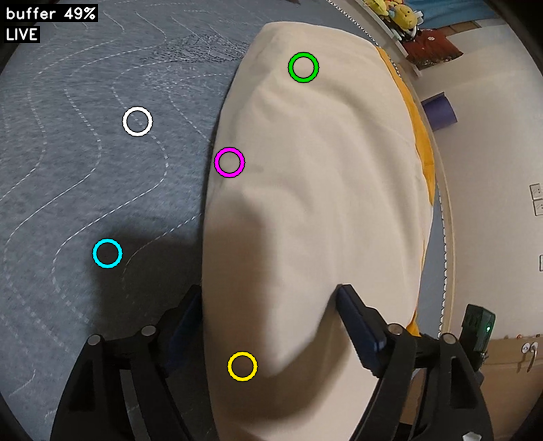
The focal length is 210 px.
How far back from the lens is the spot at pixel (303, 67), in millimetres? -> 127
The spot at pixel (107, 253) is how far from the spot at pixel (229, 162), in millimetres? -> 86
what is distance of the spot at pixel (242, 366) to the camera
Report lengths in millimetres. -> 88
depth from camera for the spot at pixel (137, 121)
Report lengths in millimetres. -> 100
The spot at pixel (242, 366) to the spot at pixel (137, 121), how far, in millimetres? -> 156
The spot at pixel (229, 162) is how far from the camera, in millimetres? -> 110
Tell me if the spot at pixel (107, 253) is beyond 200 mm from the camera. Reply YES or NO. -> NO
